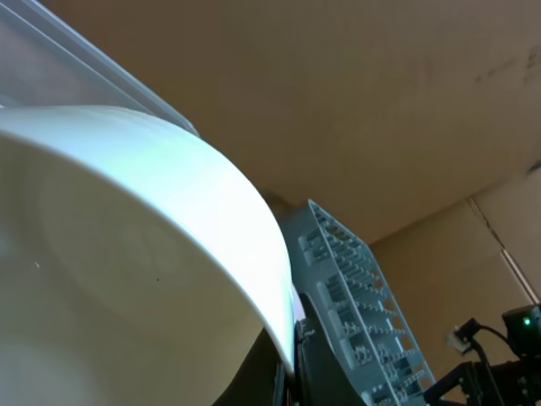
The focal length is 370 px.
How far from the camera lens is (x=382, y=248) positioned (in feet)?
4.23

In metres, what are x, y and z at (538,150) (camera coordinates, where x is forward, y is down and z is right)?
(1.027, -0.155, 0.790)

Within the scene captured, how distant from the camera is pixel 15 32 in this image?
0.888 feet

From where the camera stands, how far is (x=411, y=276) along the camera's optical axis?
1215mm

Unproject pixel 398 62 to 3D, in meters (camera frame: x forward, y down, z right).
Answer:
(0.581, -0.227, 0.208)

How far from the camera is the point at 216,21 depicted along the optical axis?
445 millimetres

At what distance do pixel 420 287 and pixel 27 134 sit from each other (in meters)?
1.28

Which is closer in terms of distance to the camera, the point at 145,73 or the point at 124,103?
the point at 124,103

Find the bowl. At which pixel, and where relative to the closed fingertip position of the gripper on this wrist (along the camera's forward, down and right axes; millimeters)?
(78, 248), offset (56, -16, -82)

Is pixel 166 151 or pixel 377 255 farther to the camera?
pixel 377 255

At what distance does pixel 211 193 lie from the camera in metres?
0.09

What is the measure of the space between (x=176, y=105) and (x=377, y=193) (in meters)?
0.60

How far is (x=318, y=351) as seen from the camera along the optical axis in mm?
72

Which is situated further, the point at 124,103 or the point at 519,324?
the point at 519,324

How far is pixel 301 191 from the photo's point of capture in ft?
2.72

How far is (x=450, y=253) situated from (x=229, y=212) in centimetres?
127.0

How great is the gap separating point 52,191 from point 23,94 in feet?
0.77

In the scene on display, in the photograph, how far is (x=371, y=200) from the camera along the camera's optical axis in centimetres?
97.1
